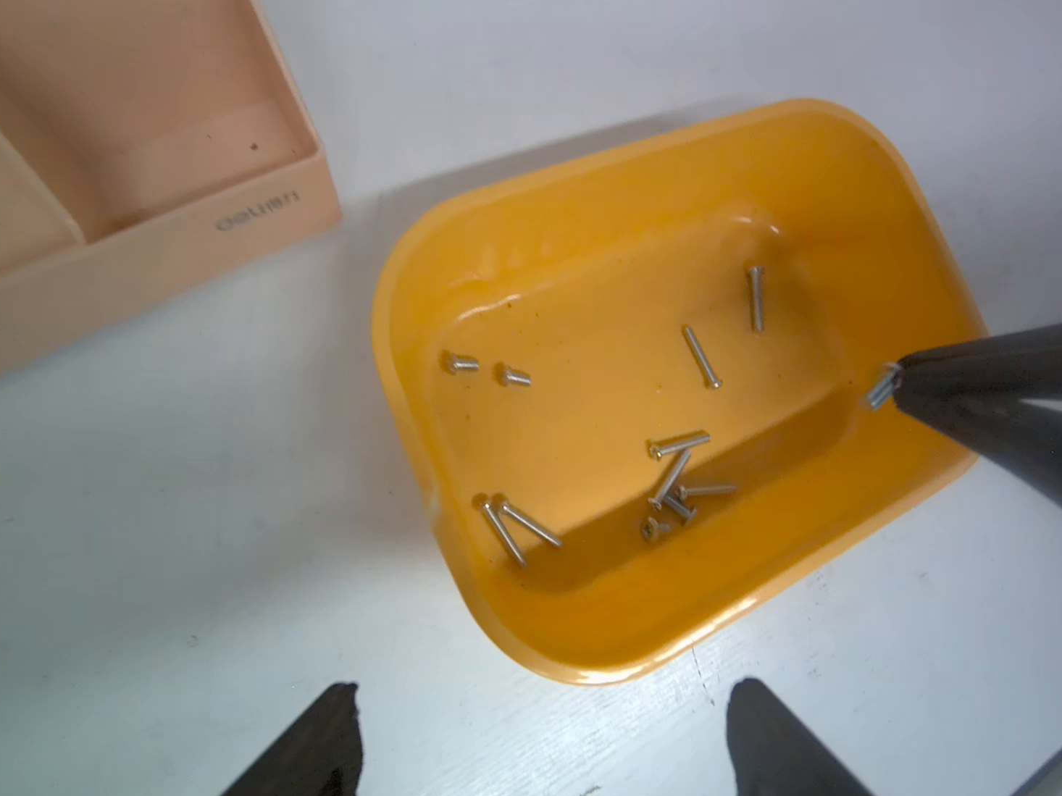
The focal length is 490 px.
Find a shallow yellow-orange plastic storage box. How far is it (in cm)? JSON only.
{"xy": [615, 187], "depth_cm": 19.9}
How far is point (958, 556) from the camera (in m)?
0.272
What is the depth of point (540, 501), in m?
0.223
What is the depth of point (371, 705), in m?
0.198
